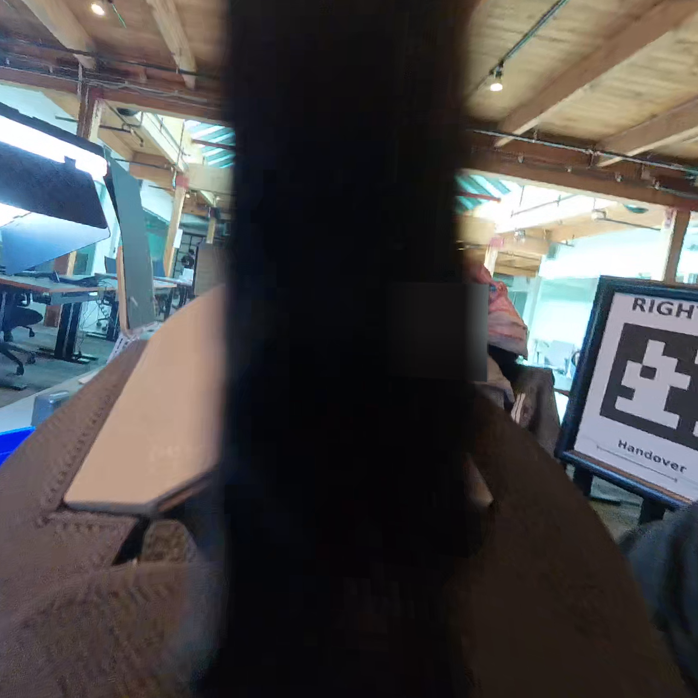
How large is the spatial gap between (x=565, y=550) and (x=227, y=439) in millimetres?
49

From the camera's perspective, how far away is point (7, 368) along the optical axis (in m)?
0.078

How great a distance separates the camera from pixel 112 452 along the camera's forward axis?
2.73 inches

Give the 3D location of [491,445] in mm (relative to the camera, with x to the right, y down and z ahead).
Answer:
(22, 15, 80)

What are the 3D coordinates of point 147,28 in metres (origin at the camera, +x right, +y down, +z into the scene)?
(-2.095, -3.342, 3.954)

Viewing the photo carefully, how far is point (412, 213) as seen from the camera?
6.4cm

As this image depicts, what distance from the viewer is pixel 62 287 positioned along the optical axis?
285.6cm

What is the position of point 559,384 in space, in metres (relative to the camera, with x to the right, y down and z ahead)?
(0.039, 0.006, 0.093)

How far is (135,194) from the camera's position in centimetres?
118.6

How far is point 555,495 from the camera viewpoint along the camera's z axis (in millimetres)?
75

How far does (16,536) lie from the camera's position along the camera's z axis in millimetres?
57

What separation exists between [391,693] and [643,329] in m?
0.815

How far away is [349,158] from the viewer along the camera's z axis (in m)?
0.059

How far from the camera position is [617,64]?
3.512 metres

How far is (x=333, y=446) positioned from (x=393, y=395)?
0.45 inches

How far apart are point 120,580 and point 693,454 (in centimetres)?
80.7
